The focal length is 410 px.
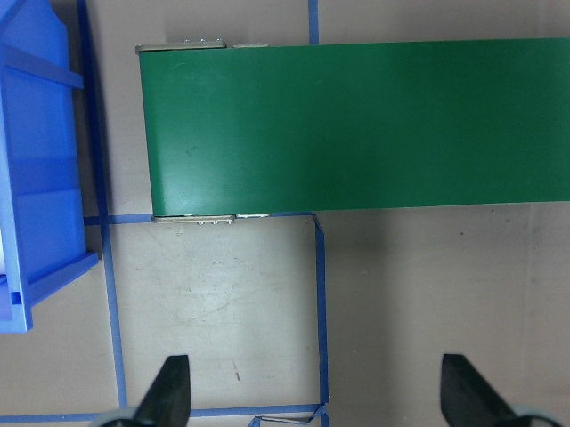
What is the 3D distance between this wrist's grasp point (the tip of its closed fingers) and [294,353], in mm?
342

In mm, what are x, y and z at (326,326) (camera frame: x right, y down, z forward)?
(46, 129, 481)

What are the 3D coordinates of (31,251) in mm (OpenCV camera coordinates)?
(-219, 31, 354)

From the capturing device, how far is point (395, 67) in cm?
37.5

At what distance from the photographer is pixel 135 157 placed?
0.450 meters

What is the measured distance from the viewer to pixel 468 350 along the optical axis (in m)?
0.488

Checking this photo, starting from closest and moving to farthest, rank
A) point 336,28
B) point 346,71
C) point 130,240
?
1. point 346,71
2. point 336,28
3. point 130,240

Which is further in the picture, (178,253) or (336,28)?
(178,253)

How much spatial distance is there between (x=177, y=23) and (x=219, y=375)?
39.6 cm

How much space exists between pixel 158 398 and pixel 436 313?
1.400ft

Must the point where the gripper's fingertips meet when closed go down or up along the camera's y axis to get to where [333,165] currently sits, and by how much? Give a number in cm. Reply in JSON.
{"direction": "up", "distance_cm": 10.4}

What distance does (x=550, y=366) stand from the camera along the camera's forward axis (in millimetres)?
493

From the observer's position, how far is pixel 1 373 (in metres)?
0.484

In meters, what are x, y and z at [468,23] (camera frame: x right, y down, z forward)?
(0.192, -0.203, 0.435)

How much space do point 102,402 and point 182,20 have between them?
0.446m

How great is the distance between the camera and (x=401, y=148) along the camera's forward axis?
0.384 meters

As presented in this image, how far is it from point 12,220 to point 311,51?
285 mm

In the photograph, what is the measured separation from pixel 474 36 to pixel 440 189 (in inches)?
7.11

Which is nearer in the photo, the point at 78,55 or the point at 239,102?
the point at 239,102

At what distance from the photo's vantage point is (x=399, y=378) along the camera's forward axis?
492mm

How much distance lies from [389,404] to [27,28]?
54.0 centimetres

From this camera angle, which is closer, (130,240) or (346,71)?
(346,71)

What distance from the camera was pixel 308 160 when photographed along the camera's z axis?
385 millimetres

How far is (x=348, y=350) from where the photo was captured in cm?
48.6

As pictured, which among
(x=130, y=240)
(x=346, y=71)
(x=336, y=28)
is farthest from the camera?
(x=130, y=240)

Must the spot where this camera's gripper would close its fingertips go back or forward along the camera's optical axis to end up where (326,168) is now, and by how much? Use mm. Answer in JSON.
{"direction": "forward", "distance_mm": 226}

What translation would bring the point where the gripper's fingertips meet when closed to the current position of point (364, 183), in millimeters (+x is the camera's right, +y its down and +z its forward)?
(60, -87, 228)
